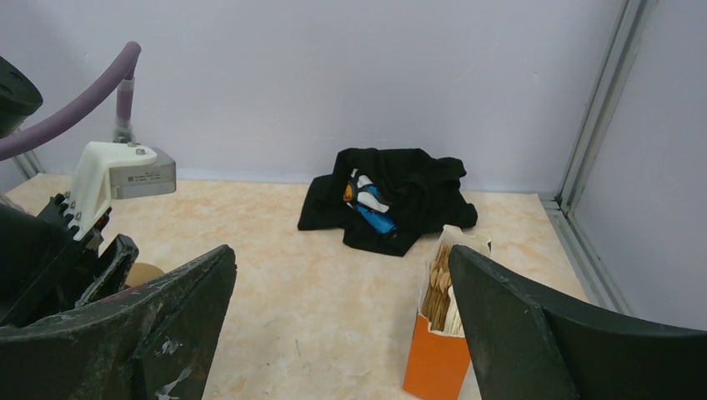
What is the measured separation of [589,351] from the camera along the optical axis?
6.4cm

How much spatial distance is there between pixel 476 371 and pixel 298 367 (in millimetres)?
343

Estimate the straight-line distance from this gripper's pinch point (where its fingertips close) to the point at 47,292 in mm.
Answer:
198

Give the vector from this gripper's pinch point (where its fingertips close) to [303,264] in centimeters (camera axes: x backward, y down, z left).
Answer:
(-40.9, 7.5, 7.4)

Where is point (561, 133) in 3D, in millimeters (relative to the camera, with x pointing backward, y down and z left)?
(-660, -127, -383)

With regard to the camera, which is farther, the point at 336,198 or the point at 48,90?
the point at 48,90

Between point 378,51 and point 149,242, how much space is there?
20.28 inches

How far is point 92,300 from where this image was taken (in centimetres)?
23.4

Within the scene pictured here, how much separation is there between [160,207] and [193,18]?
0.36 meters

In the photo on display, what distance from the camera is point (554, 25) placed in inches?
22.45

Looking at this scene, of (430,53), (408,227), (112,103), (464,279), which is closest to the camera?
(464,279)

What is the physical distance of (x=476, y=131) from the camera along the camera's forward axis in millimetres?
679

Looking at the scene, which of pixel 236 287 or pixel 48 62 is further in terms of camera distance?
pixel 48 62

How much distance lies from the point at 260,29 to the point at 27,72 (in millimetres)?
520

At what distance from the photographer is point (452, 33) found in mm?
596

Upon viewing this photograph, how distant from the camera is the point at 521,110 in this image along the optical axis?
64.8cm

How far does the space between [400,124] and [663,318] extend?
1.604ft

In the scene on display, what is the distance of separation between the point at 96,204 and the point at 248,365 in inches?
10.69

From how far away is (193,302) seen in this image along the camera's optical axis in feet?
0.35

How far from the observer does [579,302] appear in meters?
0.09

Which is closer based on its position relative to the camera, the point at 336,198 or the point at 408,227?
the point at 408,227

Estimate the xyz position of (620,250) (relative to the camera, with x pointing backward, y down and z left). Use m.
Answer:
(-0.556, 0.075, -0.416)

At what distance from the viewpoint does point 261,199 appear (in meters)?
0.71

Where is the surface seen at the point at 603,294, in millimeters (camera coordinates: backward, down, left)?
(-512, 132, -358)

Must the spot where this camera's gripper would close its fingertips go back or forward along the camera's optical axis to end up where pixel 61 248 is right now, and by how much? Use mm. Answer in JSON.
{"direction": "forward", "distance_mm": 70}

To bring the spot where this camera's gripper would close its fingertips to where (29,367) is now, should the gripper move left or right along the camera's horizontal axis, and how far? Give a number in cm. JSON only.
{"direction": "left", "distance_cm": 4.4}

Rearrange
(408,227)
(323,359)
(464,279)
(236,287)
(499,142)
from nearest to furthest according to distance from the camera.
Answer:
(464,279), (323,359), (236,287), (408,227), (499,142)
